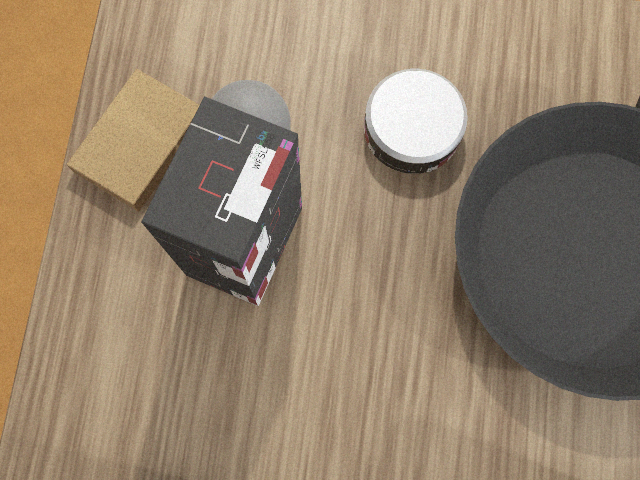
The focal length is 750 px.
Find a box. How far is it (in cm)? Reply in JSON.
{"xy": [134, 140], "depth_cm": 62.9}
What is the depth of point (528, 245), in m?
0.627
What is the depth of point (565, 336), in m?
0.608
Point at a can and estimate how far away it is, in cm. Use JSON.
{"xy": [414, 121], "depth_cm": 62.0}
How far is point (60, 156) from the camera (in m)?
1.605
